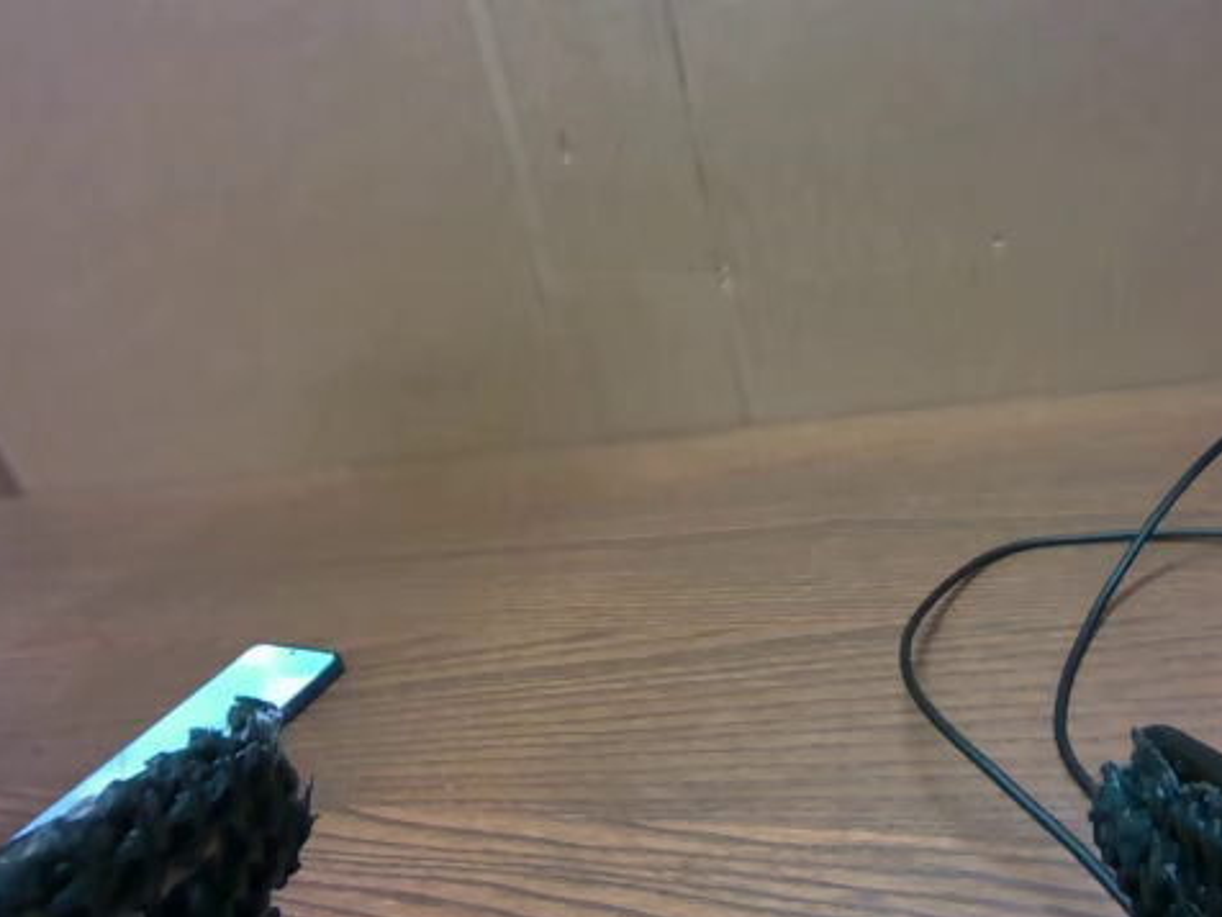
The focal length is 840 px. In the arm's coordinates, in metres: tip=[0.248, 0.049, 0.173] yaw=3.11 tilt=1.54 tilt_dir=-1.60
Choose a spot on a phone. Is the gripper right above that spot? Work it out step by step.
Phone: at (281, 676)
Where the gripper would land: below the image
Gap right in the image ≈ -0.284 m
Gap up in the image ≈ 0.284 m
Image right, in the arm's axes = (cos(yaw), sin(yaw)) = (cos(3.11), sin(3.11)) = (-1.000, 0.032)
Image up, in the arm's axes = (-sin(yaw), cos(yaw)) = (-0.032, -1.000)
Move = gap right * image right + gap up * image up = -0.284 * (-1.000, 0.032) + 0.284 * (-0.032, -1.000) = (0.275, -0.293) m
Goal = tip + move = (0.248, 0.049) + (0.275, -0.293) = (0.523, -0.244) m
Length of the move = sqrt(0.275^2 + (-0.293)^2) = 0.402 m
Lined up (within 0.02 m)? 0.402 >= 0.02, so no
